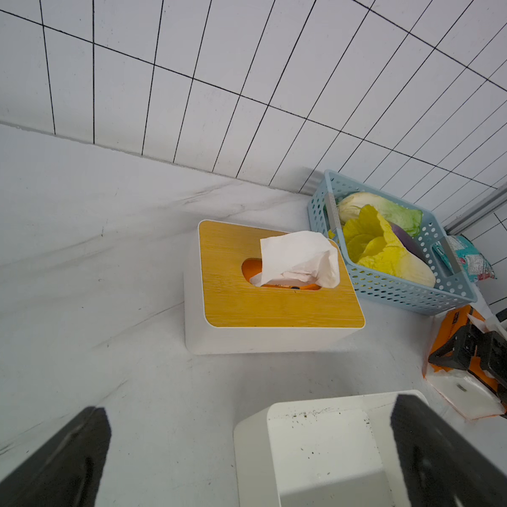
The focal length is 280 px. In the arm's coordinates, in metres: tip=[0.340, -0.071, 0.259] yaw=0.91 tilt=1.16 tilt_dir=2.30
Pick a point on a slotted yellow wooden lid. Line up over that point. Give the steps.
Slotted yellow wooden lid: at (241, 305)
Spot straight below the gripper: (135, 462)
Gap right in the picture: about 0.070 m
Gap up in the picture: about 0.125 m
Picture right, in the arm's axes = (cos(yaw), sin(yaw)) = (cos(0.91), sin(0.91)) = (0.614, 0.790)
Picture up, in the arm's axes = (-sin(yaw), cos(yaw)) = (-0.790, 0.614)
Move = gap right * picture right + gap up * picture up = 0.070 * (0.614, 0.790) + 0.125 * (-0.790, 0.614) = (-0.056, 0.132) m
Target = tip + move = (0.340, -0.071) + (-0.056, 0.132) = (0.284, 0.061) m
Length of the move = sqrt((-0.056)^2 + 0.132^2) = 0.143 m
Lined up before the move (within 0.02 m)? 0.143 >= 0.02, so no
